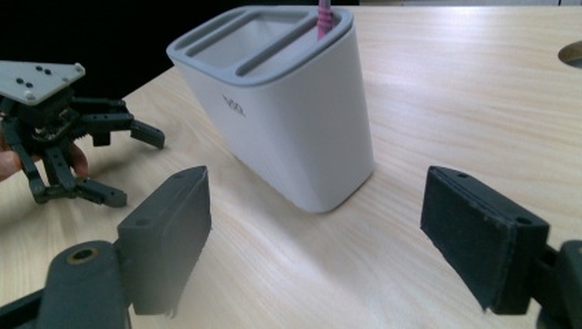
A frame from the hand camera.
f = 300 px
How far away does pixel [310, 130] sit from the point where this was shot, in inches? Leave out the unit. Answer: 6.4
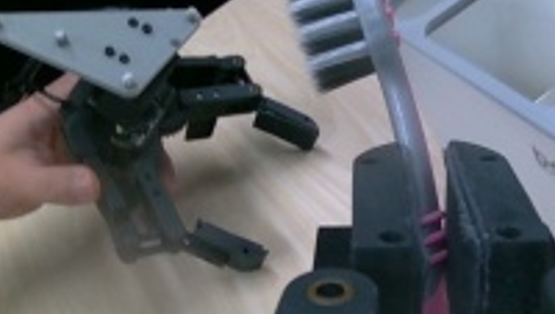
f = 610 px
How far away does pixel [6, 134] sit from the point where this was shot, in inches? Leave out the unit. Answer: 13.4
